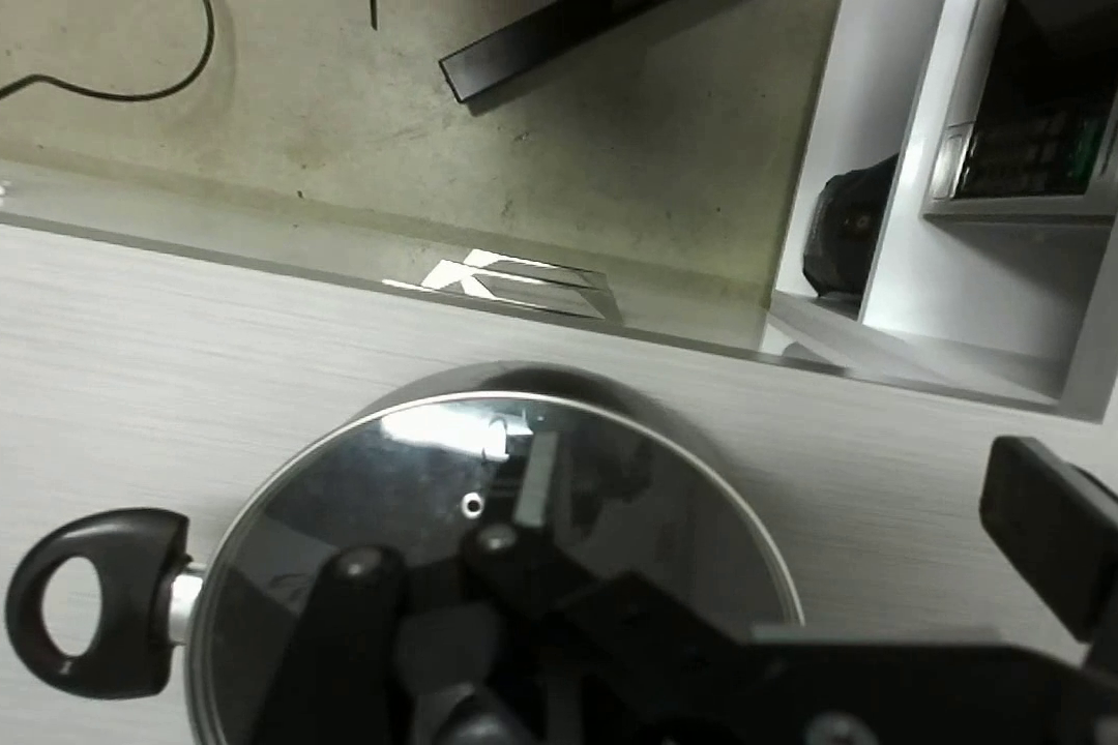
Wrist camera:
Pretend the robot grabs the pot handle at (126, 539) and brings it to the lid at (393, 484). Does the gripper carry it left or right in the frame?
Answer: Right.
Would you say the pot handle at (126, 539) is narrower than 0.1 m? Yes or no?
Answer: Yes.
